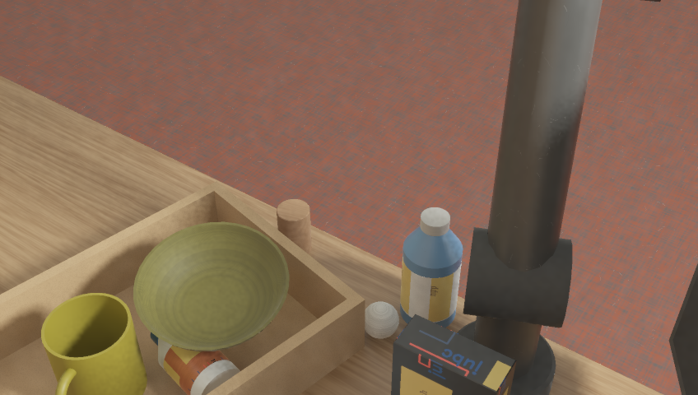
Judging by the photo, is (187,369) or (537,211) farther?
(187,369)

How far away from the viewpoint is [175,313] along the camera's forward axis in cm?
85.7

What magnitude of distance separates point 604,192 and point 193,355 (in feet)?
5.504

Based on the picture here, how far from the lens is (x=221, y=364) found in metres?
0.815

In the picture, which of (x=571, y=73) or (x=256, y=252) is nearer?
(x=571, y=73)

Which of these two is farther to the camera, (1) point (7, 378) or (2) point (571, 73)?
(1) point (7, 378)

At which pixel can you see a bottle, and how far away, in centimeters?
(431,270), 85.2 centimeters

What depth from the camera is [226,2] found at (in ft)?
10.183

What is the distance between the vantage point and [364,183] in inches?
90.21

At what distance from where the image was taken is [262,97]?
262.0 cm

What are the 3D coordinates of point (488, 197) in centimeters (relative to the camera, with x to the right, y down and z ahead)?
(37.7, -0.1, 224.6)

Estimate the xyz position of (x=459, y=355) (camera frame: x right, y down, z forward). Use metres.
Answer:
(0.090, 0.128, 0.672)

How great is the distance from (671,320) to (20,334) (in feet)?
4.927

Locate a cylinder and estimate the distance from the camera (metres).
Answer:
[295, 222], 0.963 metres

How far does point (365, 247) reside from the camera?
6.890 ft

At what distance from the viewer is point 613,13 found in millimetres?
3023

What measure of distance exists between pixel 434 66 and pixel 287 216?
1.880 meters

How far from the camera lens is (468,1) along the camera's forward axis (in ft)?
10.178

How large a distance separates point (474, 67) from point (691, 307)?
2072 mm
